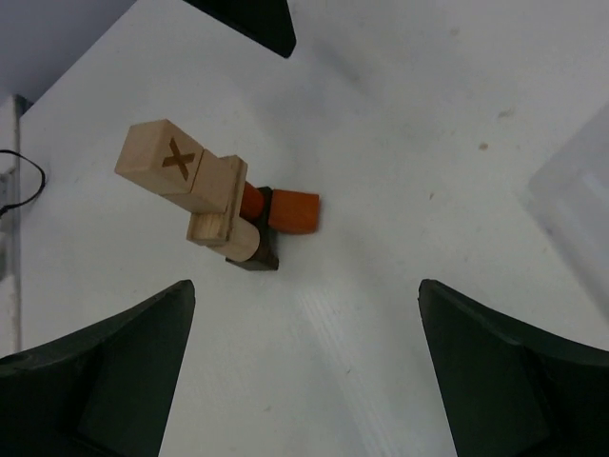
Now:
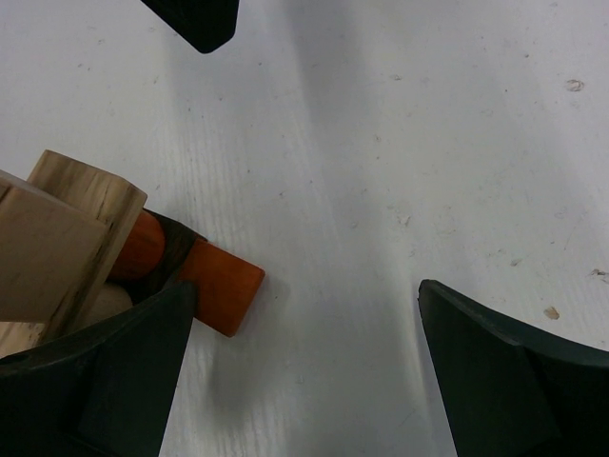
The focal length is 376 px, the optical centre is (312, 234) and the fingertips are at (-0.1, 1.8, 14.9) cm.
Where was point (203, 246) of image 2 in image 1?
[279, 192]
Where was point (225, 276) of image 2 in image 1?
[295, 205]
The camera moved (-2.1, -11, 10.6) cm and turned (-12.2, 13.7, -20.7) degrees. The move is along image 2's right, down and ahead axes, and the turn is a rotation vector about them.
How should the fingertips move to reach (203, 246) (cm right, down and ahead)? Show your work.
Match in image 1: (279, 192)
Lens distortion: small
Corrected for the turn = (279, 192) rotated by (12.2, -13.7, 20.7) degrees = (217, 78)
Disparity in y = 78 - 246 = -168 px
Pixels from centre = 78 - 234 = -156 px
Depth = (focal length * move down - pixels from centre * move ahead) / disparity = (376 * (-11) - (-156) * 10.6) / (-168) = (-4136 - (-1653.6)) / (-168) = -2482.4 / (-168) = 14.8 cm
Right of the camera = (x - centre x) * depth / focal length = (203 - 312) * 14.8 / 376 = -4.3 cm
Down from the camera = (y - centre y) * depth / focal length = (246 - 234) * 14.8 / 376 = 0.5 cm
Offset = (right, down, depth) - fingertips = (-4.3, 0.5, 14.8) - (-0.1, 1.8, 14.9) = (-4.2, -1.3, -0.1) cm
If I closed now, would that point be between the fingertips? maybe
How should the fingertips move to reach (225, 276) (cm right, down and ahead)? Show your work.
Match in image 1: (295, 205)
Lens distortion: small
Corrected for the turn = (295, 205) rotated by (12.2, -13.7, 20.7) degrees = (229, 99)
Disparity in y = 99 - 276 = -177 px
Pixels from centre = 99 - 234 = -135 px
Depth = (focal length * move down - pixels from centre * move ahead) / disparity = (376 * (-11) - (-135) * 10.6) / (-177) = (-4136 - (-1431)) / (-177) = -2705 / (-177) = 15.3 cm
Right of the camera = (x - centre x) * depth / focal length = (225 - 312) * 15.3 / 376 = -3.5 cm
Down from the camera = (y - centre y) * depth / focal length = (276 - 234) * 15.3 / 376 = 1.7 cm
Offset = (right, down, depth) - fingertips = (-3.5, 1.7, 15.3) - (-0.1, 1.8, 14.9) = (-3.4, -0.1, 0.4) cm
If I closed now, would that point be between the fingertips? maybe
